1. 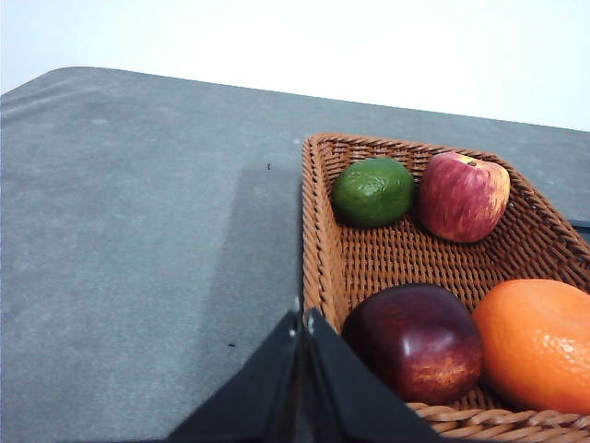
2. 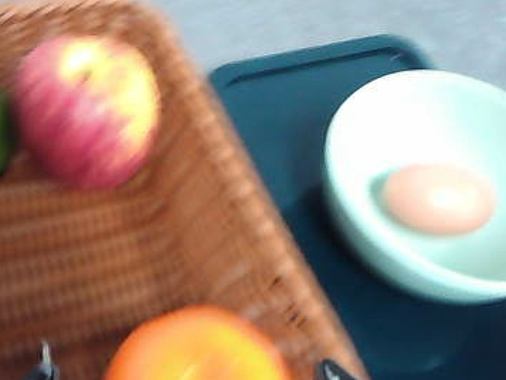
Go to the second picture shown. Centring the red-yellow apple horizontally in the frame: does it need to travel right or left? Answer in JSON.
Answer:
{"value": "right"}
